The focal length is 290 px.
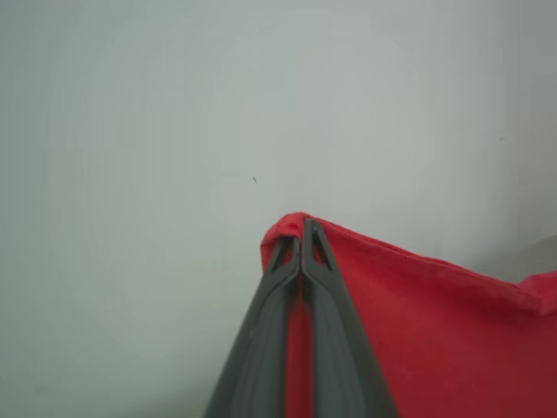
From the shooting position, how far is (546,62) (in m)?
0.506

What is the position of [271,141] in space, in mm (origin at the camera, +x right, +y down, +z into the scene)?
(-11, -91, 385)

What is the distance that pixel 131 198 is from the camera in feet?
1.153

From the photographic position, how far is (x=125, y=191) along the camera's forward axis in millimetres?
348

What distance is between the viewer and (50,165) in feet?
1.046

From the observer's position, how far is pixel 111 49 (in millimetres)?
312

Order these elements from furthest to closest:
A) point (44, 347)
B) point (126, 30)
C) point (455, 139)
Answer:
point (455, 139) > point (44, 347) > point (126, 30)

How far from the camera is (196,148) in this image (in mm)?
359

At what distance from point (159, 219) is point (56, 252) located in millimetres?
122

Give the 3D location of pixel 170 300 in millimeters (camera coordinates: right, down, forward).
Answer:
(-148, 126, 400)

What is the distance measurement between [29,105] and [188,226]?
21.3 centimetres

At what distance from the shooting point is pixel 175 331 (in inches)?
16.22

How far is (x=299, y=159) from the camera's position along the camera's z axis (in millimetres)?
402

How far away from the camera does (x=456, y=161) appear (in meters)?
0.489

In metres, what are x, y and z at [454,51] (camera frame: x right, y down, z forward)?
(0.290, -0.260, 0.439)

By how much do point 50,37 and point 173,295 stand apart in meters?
0.332

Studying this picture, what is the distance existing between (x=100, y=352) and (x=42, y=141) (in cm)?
28.2

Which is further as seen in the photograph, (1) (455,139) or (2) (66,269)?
(1) (455,139)

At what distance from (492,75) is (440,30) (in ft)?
0.459

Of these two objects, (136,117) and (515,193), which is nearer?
(136,117)

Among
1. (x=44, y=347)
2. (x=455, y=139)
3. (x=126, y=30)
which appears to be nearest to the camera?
(x=126, y=30)

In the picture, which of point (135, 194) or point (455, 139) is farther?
point (455, 139)

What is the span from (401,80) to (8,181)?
52.6 centimetres
